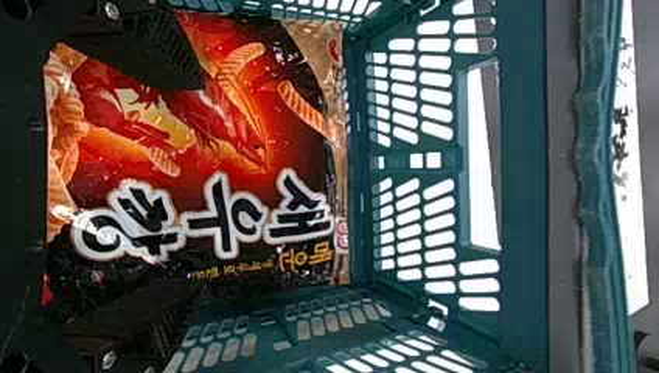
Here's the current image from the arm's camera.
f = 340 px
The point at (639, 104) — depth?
It's 1891 mm away.
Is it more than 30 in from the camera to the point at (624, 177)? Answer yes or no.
yes
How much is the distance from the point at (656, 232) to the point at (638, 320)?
Approximately 541 mm.
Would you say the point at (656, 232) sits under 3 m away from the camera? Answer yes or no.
yes
